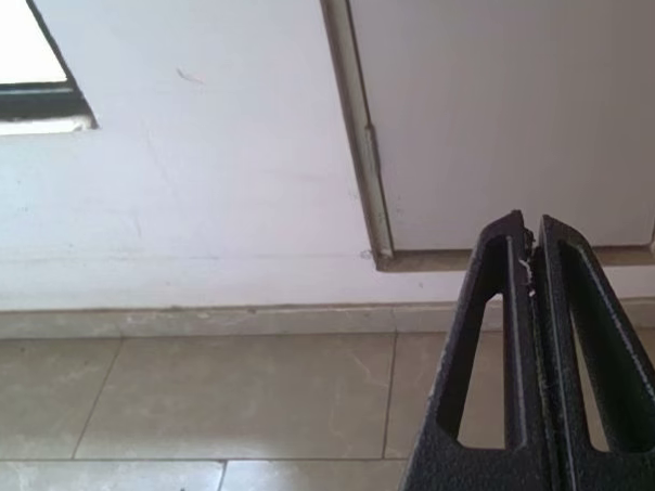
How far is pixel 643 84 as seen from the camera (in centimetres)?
103.5

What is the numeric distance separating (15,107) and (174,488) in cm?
71.3

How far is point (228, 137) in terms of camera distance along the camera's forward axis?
120.8cm

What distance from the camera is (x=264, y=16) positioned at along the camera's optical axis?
1.046 m

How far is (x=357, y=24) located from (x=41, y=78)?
0.555 meters

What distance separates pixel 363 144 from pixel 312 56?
190 mm

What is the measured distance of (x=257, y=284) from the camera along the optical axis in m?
1.458

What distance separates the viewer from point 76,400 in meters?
1.531

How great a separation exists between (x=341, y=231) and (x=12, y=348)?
813mm

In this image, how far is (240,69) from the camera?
3.653 feet

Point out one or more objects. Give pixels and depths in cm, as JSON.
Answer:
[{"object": "tiled floor", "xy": [97, 412], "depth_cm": 149.9}]

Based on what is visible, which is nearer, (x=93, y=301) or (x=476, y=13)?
(x=476, y=13)

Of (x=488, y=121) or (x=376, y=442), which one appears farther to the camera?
(x=376, y=442)

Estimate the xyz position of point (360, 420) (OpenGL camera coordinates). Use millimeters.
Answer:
(67, -332, -1354)

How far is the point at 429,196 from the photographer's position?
1.268 metres

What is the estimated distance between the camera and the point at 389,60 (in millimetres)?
1088

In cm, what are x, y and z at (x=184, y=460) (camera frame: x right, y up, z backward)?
(-25.8, -40.0, -138.0)
